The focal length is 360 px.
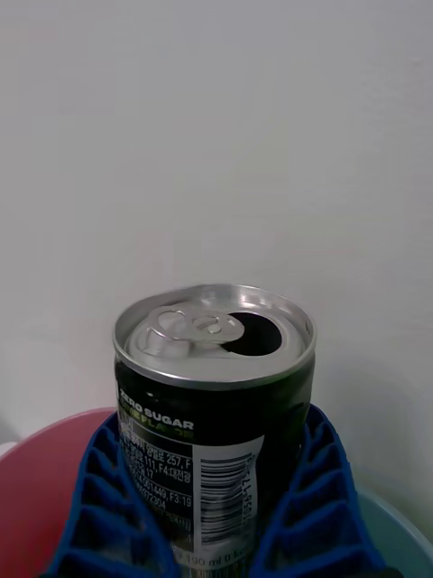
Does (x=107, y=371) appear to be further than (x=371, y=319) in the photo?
Yes

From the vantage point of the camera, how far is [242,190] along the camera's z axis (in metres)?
0.177

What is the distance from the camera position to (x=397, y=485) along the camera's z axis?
0.642 ft

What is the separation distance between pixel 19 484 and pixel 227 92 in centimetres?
33.6

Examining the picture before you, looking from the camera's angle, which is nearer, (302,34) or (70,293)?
(302,34)

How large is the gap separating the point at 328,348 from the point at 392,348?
3.1 cm

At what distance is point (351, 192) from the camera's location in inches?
5.87

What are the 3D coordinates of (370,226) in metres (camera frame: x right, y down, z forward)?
(0.067, -0.028, 0.150)

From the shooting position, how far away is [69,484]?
32.3 centimetres

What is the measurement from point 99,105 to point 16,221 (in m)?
0.160

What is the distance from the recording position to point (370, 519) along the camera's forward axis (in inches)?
7.42

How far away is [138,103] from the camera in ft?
0.633

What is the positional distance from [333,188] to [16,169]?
0.255 meters

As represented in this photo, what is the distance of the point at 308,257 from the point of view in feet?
0.560

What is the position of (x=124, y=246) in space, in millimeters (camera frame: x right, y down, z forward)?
(-61, -32, 245)

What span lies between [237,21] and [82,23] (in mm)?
100

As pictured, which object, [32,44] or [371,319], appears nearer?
[371,319]

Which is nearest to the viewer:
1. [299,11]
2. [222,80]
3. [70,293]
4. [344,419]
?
[299,11]

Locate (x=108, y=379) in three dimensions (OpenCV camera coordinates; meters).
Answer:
(-0.100, 0.085, 0.341)

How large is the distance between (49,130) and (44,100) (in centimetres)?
1.8

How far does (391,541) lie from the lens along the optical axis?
0.589 ft

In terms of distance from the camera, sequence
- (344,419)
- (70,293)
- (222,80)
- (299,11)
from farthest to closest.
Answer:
(70,293) → (344,419) → (222,80) → (299,11)

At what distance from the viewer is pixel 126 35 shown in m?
0.181
